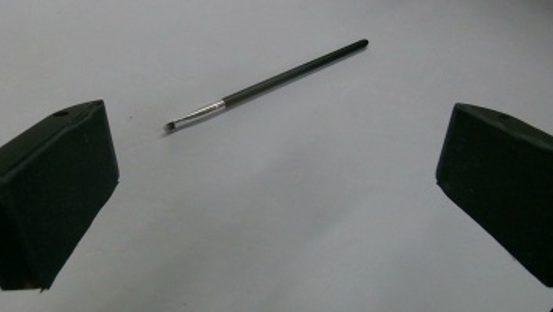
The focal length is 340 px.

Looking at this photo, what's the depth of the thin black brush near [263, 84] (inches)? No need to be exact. ~8 inches
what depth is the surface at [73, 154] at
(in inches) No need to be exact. ~3 inches
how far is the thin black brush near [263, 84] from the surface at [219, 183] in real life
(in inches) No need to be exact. ~3 inches
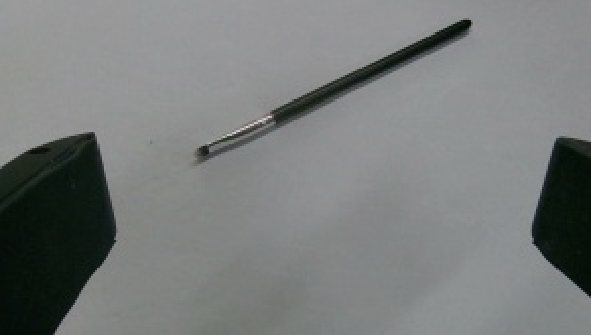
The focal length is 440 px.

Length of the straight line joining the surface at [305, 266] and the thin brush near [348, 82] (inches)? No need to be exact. ~3 inches
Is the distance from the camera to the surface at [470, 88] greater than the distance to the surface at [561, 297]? yes
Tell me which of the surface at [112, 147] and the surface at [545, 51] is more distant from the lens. the surface at [545, 51]
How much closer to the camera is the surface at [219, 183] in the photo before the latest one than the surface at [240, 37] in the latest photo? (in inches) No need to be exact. 2 inches
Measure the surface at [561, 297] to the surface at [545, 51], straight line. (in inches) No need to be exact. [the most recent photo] ~5 inches
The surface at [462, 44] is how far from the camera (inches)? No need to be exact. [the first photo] ~10 inches
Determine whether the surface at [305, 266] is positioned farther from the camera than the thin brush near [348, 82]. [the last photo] no
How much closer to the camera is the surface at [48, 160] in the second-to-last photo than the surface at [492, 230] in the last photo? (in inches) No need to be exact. 4 inches
